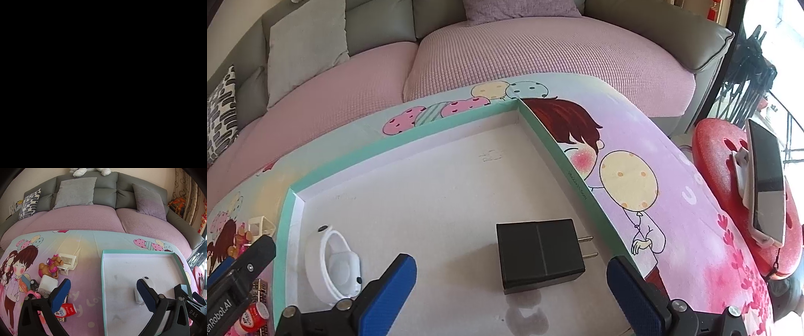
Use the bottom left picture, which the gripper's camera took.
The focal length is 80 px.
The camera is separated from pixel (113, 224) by 16 in.
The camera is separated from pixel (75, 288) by 7 in.
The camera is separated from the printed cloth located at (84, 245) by 10 in.
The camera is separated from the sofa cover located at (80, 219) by 15 in.
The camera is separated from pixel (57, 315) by 4 in.
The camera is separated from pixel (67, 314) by 4 in.
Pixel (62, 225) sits 14 in from the camera.
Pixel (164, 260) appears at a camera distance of 9 in.
